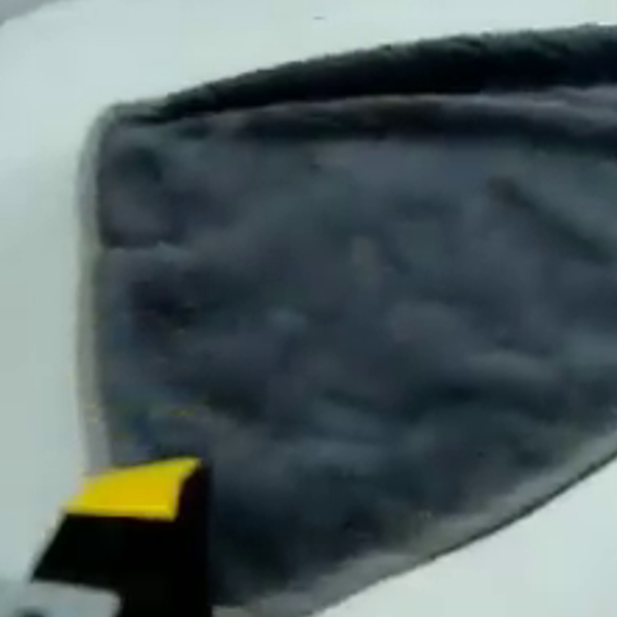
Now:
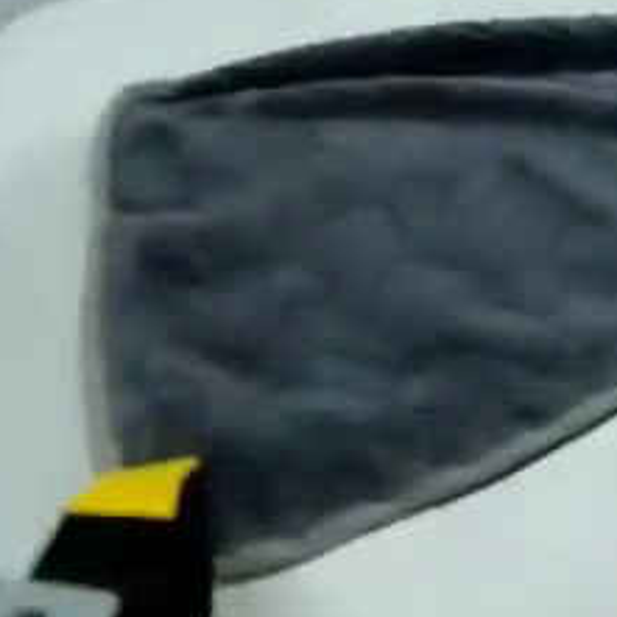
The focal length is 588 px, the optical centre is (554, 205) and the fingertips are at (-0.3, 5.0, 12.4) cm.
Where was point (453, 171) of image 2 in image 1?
[447, 199]
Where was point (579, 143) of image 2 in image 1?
[574, 166]
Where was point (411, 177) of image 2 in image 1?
[404, 205]
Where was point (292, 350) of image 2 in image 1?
[292, 392]
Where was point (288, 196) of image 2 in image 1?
[281, 227]
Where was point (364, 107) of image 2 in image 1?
[355, 128]
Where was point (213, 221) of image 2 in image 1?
[204, 257]
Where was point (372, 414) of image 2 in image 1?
[376, 465]
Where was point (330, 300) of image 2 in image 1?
[328, 340]
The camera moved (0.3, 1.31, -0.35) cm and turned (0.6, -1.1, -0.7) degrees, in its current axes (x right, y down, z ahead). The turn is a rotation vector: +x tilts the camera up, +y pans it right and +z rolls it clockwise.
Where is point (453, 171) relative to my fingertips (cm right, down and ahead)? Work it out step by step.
Match in image 1: (447, 199)
Lens distortion: small
With the camera's turn undone = (447, 199) rotated by (-0.6, 1.1, 0.7) degrees = (459, 204)
Shift in y = 204 − 171 = 33 px
Pixels from centre = 204 − 205 = -1 px
Depth = (focal length × move down − pixels from centre × move ahead) ÷ shift = (588 × 1.31 − (-1) × (-0.35)) ÷ 33 = (770.28 − 0.35) ÷ 33 = 769.93 ÷ 33 = 23.3 cm
Right of the camera = (x − centre x) × depth ÷ focal length = (453 − 554) × 23.3 ÷ 588 = -4.0 cm
Down from the camera = (y − centre y) × depth ÷ focal length = (171 − 205) × 23.3 ÷ 588 = -1.3 cm
Offset = (right, down, depth) − fingertips = (-4.0, -1.3, 23.3) − (-0.3, 5.0, 12.4) = (-3.7, -6.3, 10.9) cm
Between the fingers? no
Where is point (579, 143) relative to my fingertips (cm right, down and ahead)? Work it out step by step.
Match in image 1: (574, 166)
Lens distortion: small
With the camera's turn undone = (574, 166) rotated by (-0.6, 1.1, 0.7) degrees = (586, 172)
Shift in y = 172 − 143 = 29 px
Pixels from centre = 172 − 205 = -33 px
Depth = (focal length × move down − pixels from centre × move ahead) ÷ shift = (588 × 1.31 − (-33) × (-0.35)) ÷ 29 = (770.28 − 11.55) ÷ 29 = 758.73 ÷ 29 = 26.2 cm
Right of the camera = (x − centre x) × depth ÷ focal length = (579 − 554) × 26.2 ÷ 588 = 1.1 cm
Down from the camera = (y − centre y) × depth ÷ focal length = (143 − 205) × 26.2 ÷ 588 = -2.8 cm
Offset = (right, down, depth) − fingertips = (1.1, -2.8, 26.2) − (-0.3, 5.0, 12.4) = (1.4, -7.8, 13.8) cm
Between the fingers? no
